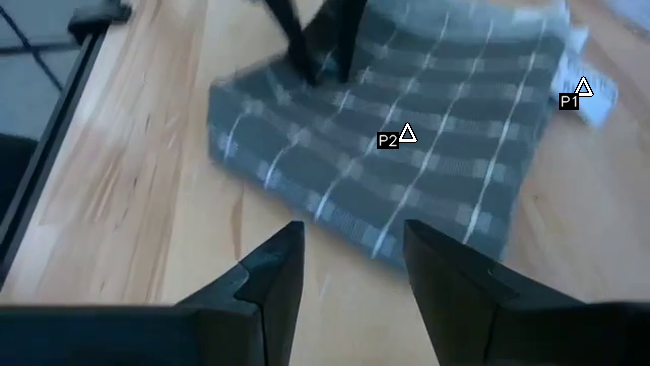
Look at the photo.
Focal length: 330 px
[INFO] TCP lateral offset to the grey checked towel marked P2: Right 44 mm
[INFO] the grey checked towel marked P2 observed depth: 216 mm
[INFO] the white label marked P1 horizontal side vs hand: Right
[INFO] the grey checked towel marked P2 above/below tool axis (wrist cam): Up 12 mm
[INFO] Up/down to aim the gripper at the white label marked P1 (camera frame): Up
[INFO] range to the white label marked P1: 227 mm
